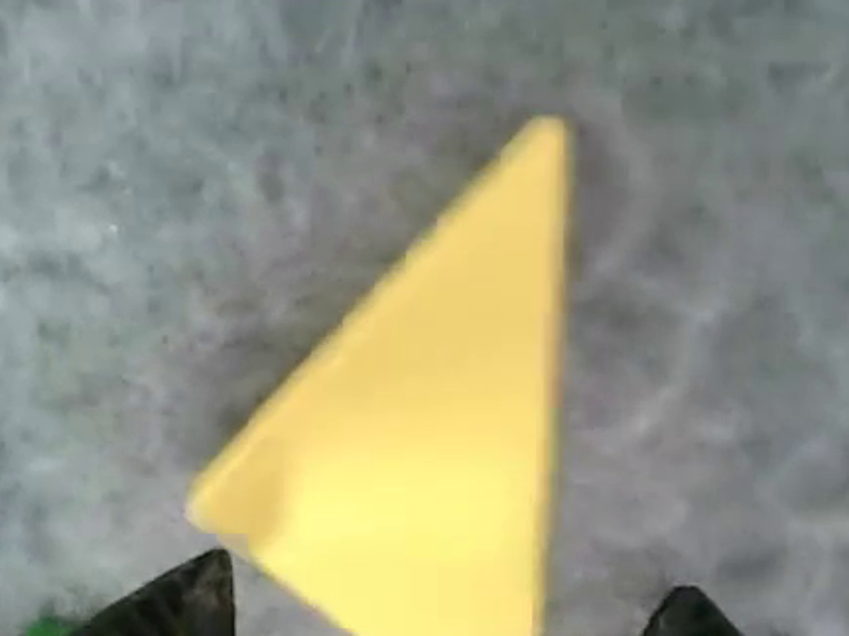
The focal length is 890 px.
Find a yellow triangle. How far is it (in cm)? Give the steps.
Position in the image: (383, 487)
Edge pixels: (254, 416), (551, 436)
Apparent size = √((551 - 254)² + (436 - 416)²) = 298 px
Real size ≈ 3.9 cm
Distance = focal length · real size / apparent size = 890 · 3.9 / 298 = 11.6 cm
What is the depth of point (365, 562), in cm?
12.5
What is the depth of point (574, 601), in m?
0.137
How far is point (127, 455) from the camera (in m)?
0.128
